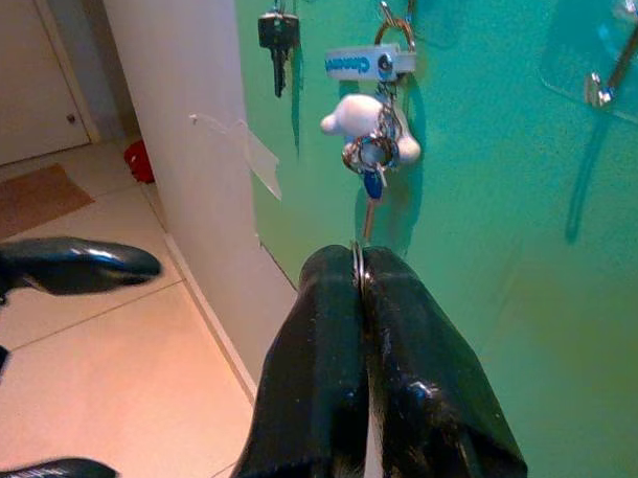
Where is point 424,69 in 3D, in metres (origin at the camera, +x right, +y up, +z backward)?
(0.048, 0.077, -0.188)

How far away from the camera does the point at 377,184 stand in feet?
0.672

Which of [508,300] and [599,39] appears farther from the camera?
[508,300]

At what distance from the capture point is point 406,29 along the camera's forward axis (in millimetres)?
175

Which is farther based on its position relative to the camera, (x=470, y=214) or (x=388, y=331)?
(x=470, y=214)

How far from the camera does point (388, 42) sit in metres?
0.190

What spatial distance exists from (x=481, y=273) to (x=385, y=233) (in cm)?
7.2

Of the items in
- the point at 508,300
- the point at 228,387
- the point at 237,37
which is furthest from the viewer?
the point at 228,387

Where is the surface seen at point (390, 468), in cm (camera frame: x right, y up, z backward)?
(1.1, -3.5, -6.4)

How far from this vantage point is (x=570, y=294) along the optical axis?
16.6cm

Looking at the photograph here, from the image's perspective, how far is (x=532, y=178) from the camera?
0.162 metres

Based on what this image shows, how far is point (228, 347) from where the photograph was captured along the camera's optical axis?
3.099 ft

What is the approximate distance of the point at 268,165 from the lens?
1.258 feet

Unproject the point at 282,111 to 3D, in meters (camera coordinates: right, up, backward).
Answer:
(-0.028, 0.097, -0.316)

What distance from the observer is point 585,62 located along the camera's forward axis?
13.2 centimetres

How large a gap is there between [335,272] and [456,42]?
13.5cm

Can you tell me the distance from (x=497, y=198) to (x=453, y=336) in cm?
12.9

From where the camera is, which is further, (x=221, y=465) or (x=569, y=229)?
(x=221, y=465)

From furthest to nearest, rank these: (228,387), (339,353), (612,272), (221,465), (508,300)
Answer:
(228,387), (221,465), (508,300), (612,272), (339,353)

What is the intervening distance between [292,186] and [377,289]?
28.1cm

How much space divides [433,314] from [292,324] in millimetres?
24

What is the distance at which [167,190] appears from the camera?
94.7 cm

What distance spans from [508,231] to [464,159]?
3.7 centimetres
